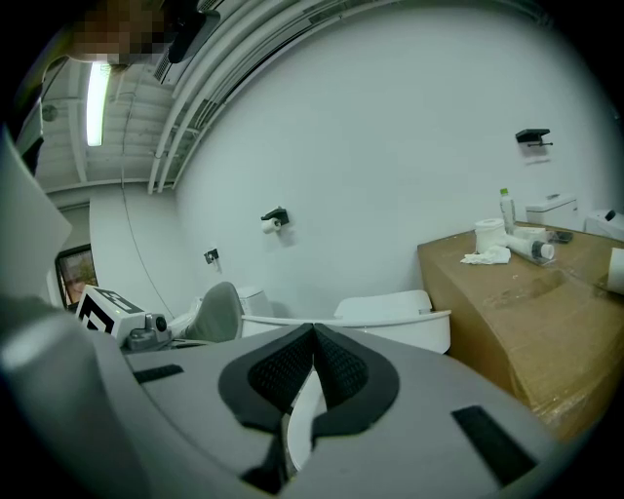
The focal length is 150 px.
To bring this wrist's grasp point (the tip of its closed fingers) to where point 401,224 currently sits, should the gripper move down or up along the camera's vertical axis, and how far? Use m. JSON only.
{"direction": "up", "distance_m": 0.191}

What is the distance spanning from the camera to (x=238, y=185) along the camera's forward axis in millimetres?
1164

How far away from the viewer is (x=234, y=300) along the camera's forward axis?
0.52 meters

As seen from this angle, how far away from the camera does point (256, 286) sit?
4.330 ft

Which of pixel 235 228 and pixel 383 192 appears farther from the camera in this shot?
pixel 235 228

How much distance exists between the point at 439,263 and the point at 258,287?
1335 millimetres

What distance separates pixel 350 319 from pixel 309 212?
0.66 metres

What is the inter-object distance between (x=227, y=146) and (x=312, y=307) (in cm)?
168.4

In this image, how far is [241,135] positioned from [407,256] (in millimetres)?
1606

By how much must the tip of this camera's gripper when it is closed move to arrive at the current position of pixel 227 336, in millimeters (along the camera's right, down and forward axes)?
(-378, 332, 442)

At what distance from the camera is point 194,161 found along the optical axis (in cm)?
150.1

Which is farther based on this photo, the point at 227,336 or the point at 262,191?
the point at 262,191

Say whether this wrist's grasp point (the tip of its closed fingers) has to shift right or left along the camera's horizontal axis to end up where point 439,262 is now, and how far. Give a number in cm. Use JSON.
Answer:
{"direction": "right", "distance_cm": 41.9}

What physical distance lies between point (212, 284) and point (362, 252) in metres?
2.03

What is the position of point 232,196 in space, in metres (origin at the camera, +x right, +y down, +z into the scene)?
(-0.758, -0.512, 1.226)

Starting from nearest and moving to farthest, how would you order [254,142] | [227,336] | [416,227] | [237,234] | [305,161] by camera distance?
[227,336] < [416,227] < [305,161] < [254,142] < [237,234]

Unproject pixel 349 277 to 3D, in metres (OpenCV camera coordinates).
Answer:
(0.223, 0.163, 0.889)

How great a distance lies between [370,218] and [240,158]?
1.20 meters

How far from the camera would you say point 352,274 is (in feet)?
2.87

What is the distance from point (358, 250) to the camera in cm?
82.8

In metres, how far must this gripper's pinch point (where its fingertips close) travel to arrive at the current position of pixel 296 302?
1.10

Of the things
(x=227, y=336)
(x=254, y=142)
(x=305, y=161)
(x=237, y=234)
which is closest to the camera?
(x=227, y=336)

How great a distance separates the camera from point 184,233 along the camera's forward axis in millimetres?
1996

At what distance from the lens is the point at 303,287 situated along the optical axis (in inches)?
42.11

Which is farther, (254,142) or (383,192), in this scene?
(254,142)

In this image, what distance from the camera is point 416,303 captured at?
1.552 ft

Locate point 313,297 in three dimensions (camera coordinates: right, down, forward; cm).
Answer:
(-0.1, 34.3, 104.8)
